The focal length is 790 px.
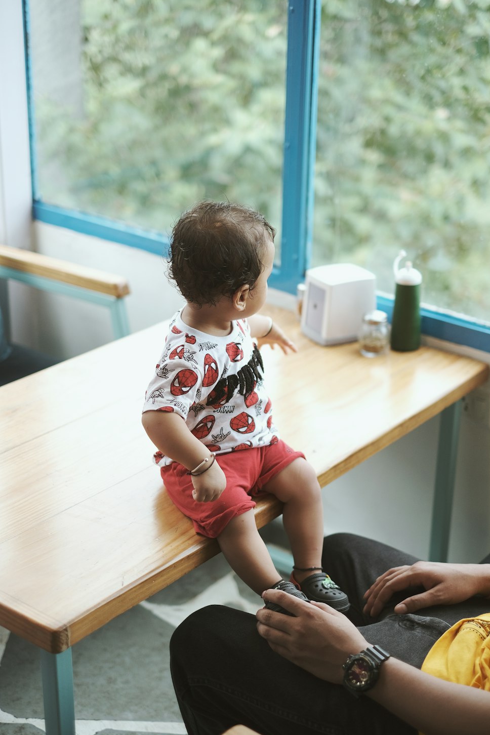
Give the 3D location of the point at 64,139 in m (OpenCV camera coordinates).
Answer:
(-0.60, -0.76, 2.64)

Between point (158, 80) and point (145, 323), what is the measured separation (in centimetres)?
74

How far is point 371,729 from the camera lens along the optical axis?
3.51 feet

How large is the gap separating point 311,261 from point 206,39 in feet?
2.29

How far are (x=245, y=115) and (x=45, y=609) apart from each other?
1592 millimetres

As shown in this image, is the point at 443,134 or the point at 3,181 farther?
the point at 3,181

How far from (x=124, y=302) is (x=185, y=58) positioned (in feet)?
2.48

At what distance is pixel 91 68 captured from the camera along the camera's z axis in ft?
8.25

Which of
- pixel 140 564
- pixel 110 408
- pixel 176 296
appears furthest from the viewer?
pixel 176 296

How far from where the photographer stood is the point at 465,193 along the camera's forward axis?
1.85 metres

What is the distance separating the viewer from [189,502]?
50.3 inches

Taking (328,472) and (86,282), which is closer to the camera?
(328,472)

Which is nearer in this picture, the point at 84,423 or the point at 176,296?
the point at 84,423

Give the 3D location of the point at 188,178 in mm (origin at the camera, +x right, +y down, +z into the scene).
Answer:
(-174, -581, 2447)

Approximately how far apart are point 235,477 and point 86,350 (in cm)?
153

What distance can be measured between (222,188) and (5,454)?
1.25 meters

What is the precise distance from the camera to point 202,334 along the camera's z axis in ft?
4.27

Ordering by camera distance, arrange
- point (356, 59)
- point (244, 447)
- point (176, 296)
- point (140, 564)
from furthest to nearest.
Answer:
point (176, 296), point (356, 59), point (244, 447), point (140, 564)

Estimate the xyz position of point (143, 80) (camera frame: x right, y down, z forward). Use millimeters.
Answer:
(-307, -869, 2404)

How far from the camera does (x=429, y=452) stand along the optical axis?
2.03 metres

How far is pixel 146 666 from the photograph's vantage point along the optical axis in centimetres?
188

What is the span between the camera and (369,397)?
5.60 ft

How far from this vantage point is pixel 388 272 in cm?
206
